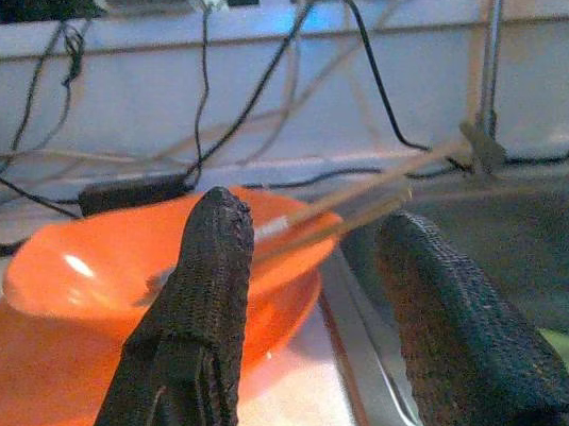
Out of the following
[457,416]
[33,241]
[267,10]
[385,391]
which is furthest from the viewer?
[267,10]

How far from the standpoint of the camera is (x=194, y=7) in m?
0.51

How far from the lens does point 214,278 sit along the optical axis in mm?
72

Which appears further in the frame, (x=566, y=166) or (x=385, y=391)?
(x=566, y=166)

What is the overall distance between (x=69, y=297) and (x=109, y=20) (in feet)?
1.29

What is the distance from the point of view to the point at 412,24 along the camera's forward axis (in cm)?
53.6

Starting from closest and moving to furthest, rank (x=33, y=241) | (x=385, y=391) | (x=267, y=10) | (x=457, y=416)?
(x=457, y=416) → (x=385, y=391) → (x=33, y=241) → (x=267, y=10)

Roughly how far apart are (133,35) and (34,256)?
35.9 centimetres

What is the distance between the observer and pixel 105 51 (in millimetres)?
535

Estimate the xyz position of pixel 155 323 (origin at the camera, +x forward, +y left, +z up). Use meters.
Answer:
(0.065, 0.020, -0.017)

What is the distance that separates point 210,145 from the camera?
566mm

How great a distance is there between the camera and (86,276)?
0.28 m

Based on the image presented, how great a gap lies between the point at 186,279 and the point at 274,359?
0.601ft

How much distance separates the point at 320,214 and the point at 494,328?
221mm

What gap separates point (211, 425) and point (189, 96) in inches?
21.08

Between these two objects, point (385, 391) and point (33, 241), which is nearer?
point (385, 391)

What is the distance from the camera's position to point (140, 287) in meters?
0.30

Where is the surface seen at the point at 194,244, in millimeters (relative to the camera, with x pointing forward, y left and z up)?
(83, 17, -6)

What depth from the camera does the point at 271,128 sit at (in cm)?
57.4

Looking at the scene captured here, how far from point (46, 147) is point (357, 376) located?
527mm

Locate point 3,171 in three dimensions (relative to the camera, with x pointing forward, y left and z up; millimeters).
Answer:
(568, 374, 55)

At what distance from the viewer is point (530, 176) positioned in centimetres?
57.3

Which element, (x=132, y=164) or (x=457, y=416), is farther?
(x=132, y=164)
